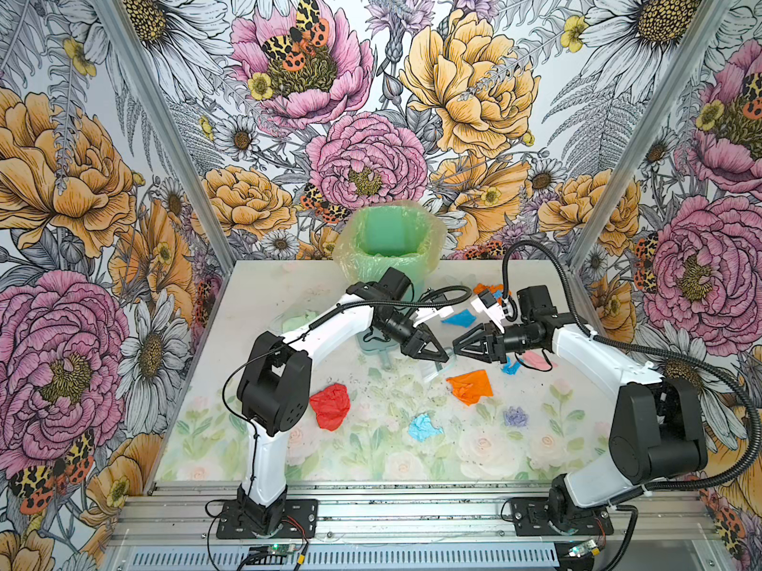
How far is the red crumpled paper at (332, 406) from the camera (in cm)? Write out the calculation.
Real size ≈ 9.5 cm
Edge pixels: (324, 387), (340, 424)
Apparent size = sqrt((340 - 324)^2 + (424 - 387)^2) = 40 px
Focal length ≈ 360 px
Distance = focal length * real size / apparent size = 360 * 9.5 / 40 = 85.5 cm
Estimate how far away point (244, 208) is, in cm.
109.2
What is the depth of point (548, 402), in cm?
92.9
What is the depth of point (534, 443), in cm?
86.0
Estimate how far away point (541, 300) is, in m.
0.738
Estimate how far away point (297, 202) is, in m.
1.082
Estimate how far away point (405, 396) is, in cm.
93.0
